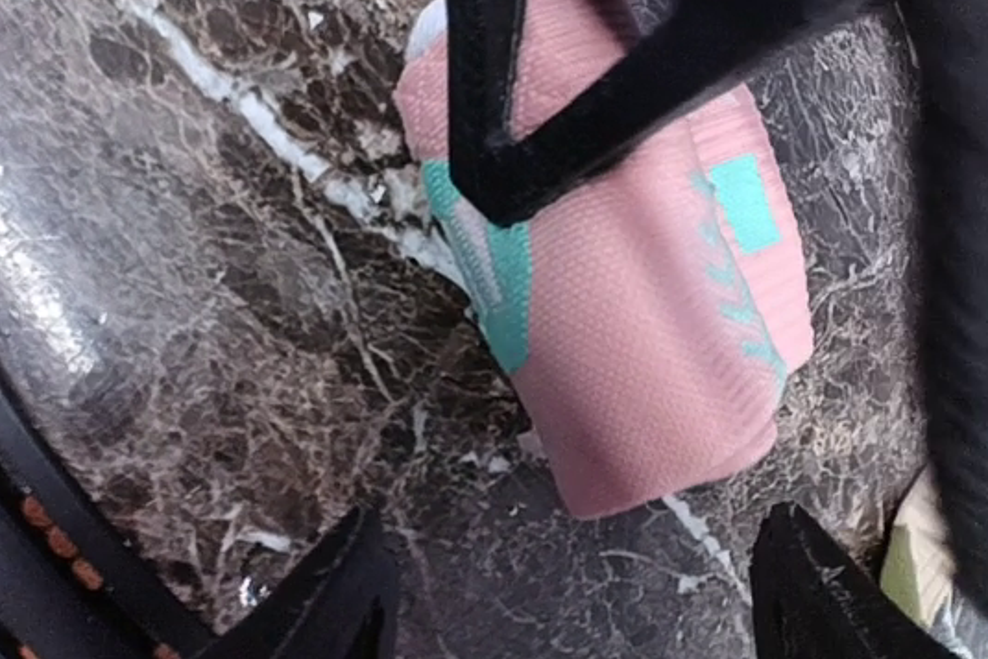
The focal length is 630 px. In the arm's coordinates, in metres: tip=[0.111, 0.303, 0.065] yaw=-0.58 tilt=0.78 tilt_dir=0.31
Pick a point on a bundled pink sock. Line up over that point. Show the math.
Bundled pink sock: at (643, 309)
Spot straight below the gripper: (453, 497)
Offset right in the image ≈ 0.013 m
Offset up in the image ≈ 0.043 m
Image right, in the arm's axes = (cos(yaw), sin(yaw)) = (cos(-0.58), sin(-0.58)) = (0.836, -0.548)
Image up, in the arm's axes = (-sin(yaw), cos(yaw)) = (0.548, 0.836)
Move = offset right · image right + offset up · image up = 0.013 · (0.836, -0.548) + 0.043 · (0.548, 0.836) = (0.034, 0.029) m
New position = tip + move = (0.111, 0.303) + (0.034, 0.029) = (0.145, 0.332) m
Distance to move = √(0.034² + 0.029²) = 0.045 m
Lined up to begin with (within 0.02 m)? 0.045 ≥ 0.02, so no
